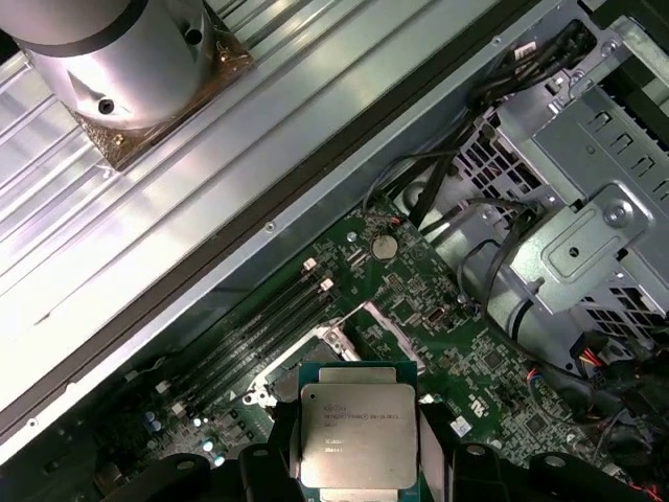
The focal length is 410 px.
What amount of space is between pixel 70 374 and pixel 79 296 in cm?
21.0

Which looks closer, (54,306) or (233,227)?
(233,227)

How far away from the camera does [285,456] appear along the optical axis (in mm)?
122

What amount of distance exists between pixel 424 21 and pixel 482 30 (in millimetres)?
211

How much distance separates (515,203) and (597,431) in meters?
0.186

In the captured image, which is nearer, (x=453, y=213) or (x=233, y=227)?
(x=233, y=227)

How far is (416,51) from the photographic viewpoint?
14.62 inches

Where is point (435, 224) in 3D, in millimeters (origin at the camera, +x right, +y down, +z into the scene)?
(85, -27, 347)

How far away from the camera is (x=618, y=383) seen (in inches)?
9.31

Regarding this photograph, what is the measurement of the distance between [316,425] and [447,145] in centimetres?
25.7

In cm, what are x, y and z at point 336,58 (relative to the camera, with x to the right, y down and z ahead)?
(0.1, -18.1, 37.4)

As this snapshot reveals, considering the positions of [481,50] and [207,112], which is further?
[207,112]

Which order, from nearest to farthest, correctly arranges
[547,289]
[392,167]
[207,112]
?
[547,289]
[392,167]
[207,112]

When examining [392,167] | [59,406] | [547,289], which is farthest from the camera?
[392,167]

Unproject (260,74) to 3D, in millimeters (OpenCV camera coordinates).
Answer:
(-67, -166, 375)

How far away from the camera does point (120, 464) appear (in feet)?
1.011

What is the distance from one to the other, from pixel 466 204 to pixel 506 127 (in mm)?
95

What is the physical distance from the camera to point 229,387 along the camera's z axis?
1.069ft

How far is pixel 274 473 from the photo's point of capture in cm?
9.7

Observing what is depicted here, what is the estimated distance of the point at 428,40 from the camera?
0.372 meters

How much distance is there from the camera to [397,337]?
326 millimetres

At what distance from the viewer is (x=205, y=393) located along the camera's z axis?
326mm

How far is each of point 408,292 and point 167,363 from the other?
20.0 cm
